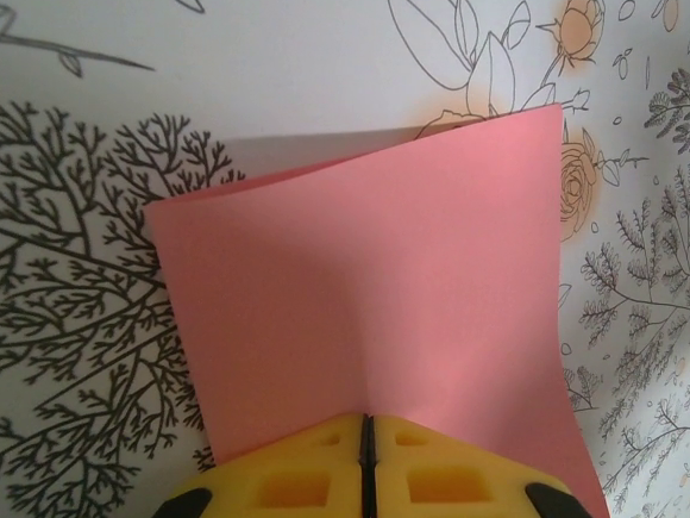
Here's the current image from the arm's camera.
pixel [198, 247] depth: 0.066 m
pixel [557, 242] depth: 0.120 m
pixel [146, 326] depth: 0.066 m
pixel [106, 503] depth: 0.068 m
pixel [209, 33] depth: 0.063 m
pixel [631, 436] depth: 0.184 m
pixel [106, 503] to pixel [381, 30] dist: 0.085 m
